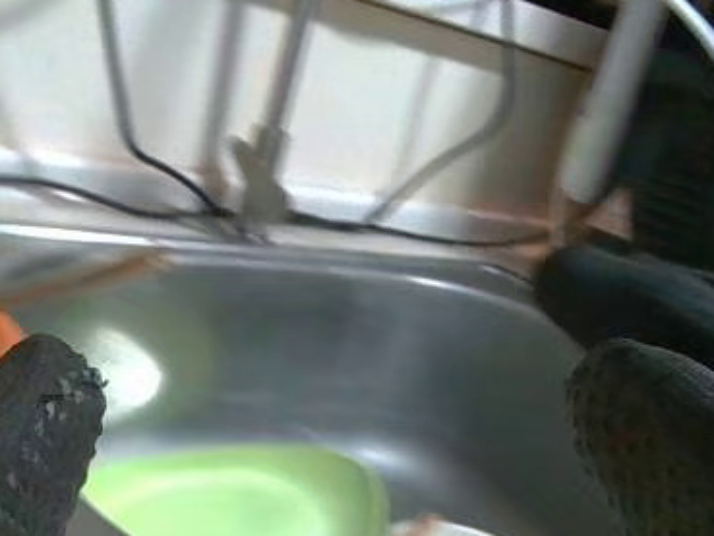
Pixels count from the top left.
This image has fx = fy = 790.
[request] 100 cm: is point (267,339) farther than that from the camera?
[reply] No
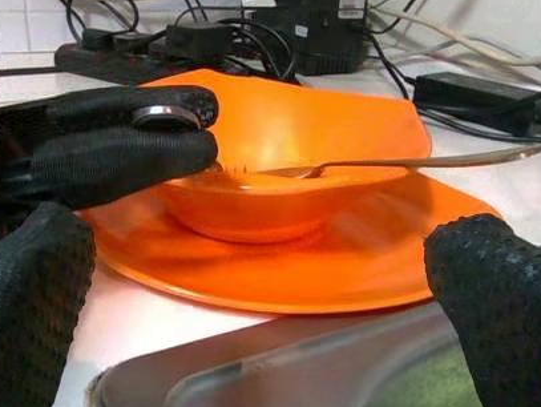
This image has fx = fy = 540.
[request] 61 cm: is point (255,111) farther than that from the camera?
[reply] No
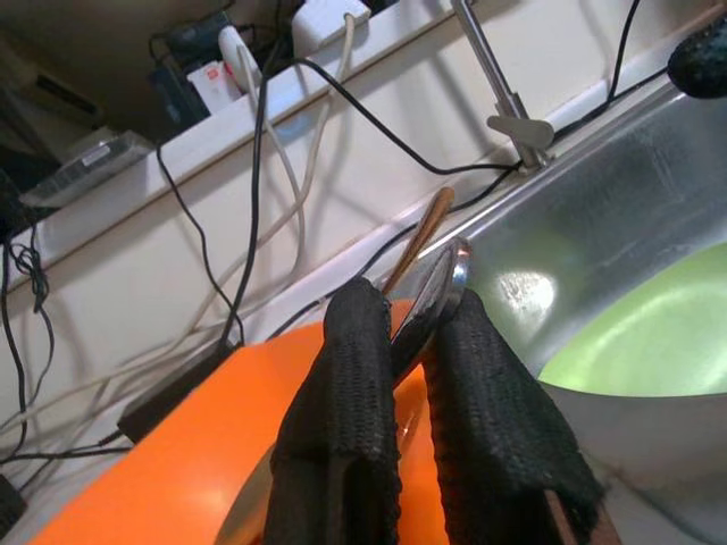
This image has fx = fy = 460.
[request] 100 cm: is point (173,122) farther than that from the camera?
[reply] No
